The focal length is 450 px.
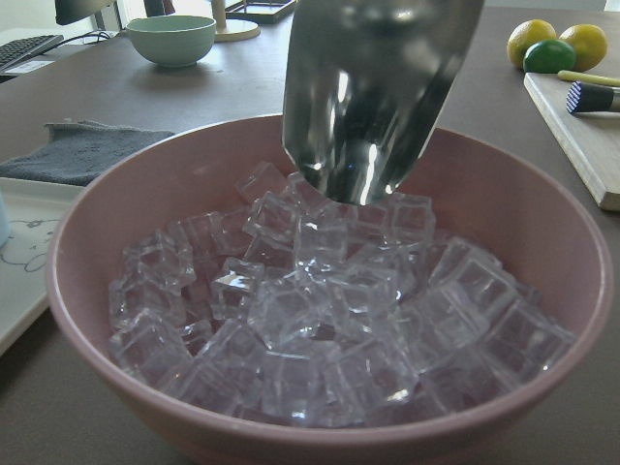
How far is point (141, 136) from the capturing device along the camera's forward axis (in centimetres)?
45.9

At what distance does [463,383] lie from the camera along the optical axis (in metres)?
0.14

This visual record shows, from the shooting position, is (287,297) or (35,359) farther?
(35,359)

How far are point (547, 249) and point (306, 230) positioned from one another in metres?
0.11

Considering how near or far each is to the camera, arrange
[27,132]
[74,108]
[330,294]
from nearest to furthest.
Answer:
[330,294] < [27,132] < [74,108]

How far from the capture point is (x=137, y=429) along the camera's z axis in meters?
0.20

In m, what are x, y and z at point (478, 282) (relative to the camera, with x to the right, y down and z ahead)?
(0.059, 0.017, 0.159)

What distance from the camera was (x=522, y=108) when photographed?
53.7cm

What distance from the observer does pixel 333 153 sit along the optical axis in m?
0.21

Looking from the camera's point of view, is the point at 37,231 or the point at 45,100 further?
the point at 45,100

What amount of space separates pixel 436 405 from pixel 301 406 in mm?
42

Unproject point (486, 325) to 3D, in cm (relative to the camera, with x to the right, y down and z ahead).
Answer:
(5.8, 3.0, 14.8)

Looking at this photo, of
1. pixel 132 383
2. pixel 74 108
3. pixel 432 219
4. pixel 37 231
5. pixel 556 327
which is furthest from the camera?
pixel 74 108

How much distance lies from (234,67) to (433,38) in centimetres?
55.7

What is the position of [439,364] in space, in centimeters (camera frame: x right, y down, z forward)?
(4.1, 4.1, 14.3)

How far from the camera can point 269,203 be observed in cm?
24.8

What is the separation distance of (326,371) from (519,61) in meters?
0.66

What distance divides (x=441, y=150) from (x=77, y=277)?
181 millimetres

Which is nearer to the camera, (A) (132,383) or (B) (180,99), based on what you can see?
(A) (132,383)

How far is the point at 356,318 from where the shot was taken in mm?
166

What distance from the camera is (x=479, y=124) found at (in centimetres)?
49.7

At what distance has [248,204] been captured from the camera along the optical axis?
260mm

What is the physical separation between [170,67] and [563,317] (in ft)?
2.20
